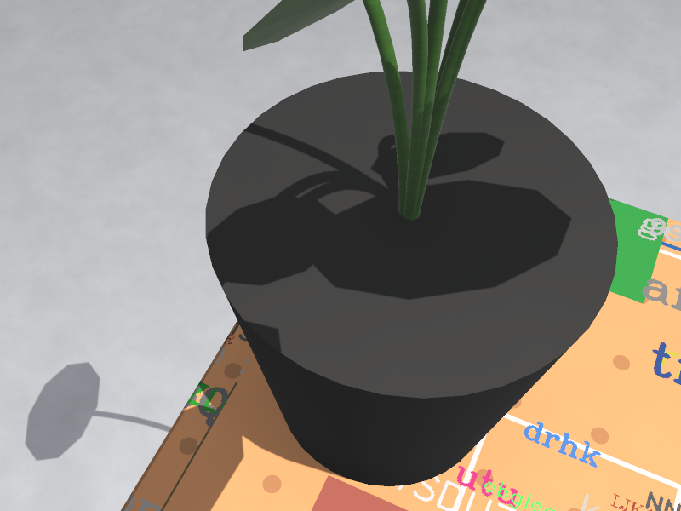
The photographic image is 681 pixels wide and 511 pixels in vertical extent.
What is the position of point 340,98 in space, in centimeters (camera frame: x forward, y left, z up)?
(30.8, 0.0, 5.5)

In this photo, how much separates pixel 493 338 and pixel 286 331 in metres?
0.060

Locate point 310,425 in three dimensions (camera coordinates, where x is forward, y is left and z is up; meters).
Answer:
(0.303, 0.011, -0.059)

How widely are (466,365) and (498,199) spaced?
6.3cm

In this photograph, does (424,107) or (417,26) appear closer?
(417,26)

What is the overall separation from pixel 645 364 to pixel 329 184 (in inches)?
7.27

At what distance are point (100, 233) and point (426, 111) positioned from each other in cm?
106.5

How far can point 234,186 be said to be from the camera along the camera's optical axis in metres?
0.283

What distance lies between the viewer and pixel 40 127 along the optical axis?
4.423 ft

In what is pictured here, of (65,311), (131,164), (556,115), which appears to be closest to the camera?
(65,311)

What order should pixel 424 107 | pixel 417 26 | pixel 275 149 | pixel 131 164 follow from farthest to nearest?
pixel 131 164, pixel 275 149, pixel 424 107, pixel 417 26

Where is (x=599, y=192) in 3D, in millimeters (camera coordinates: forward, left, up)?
(286, -85, 21)

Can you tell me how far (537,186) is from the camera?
28.6 centimetres

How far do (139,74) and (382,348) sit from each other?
49.78 inches

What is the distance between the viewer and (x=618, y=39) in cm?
150.9

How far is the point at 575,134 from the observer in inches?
54.10

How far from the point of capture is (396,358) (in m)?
0.247

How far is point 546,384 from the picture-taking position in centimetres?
37.6

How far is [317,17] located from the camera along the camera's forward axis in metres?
0.177

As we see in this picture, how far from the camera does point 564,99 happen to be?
1419mm

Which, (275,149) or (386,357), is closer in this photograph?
(386,357)

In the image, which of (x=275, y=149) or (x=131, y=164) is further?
(x=131, y=164)

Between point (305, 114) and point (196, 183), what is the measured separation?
1.011m
